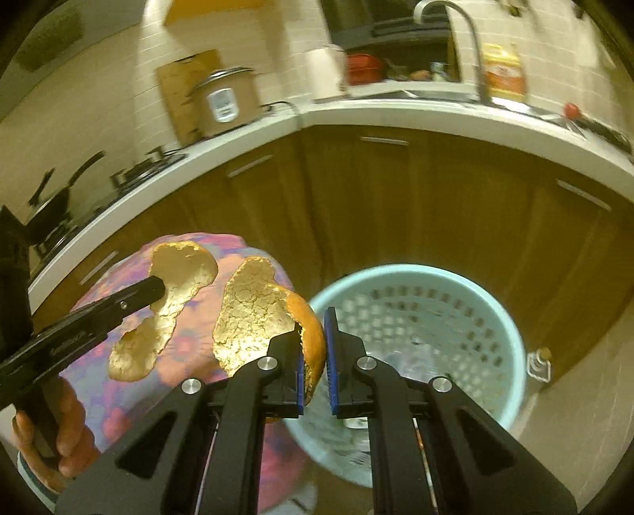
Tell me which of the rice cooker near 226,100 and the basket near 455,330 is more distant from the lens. rice cooker
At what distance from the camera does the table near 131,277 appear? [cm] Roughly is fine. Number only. 37
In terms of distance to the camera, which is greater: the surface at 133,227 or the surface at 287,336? surface at 133,227
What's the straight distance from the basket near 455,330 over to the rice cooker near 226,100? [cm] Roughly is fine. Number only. 90
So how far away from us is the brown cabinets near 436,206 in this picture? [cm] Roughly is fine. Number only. 56
